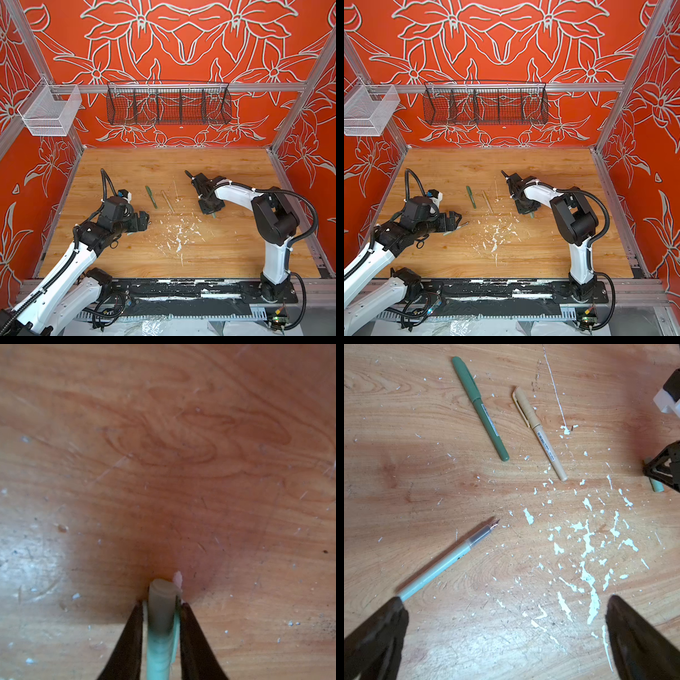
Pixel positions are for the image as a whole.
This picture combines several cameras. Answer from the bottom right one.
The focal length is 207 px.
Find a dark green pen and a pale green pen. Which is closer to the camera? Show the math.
Dark green pen: pixel (479, 407), depth ~ 26.3 cm
Pale green pen: pixel (440, 564), depth ~ 21.1 cm
Compare the depths: 21.1 < 26.3
Answer: pale green pen
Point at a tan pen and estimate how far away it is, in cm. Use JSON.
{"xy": [538, 433], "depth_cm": 28.7}
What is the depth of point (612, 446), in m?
0.341
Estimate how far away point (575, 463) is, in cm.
30.8
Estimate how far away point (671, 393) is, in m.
0.270
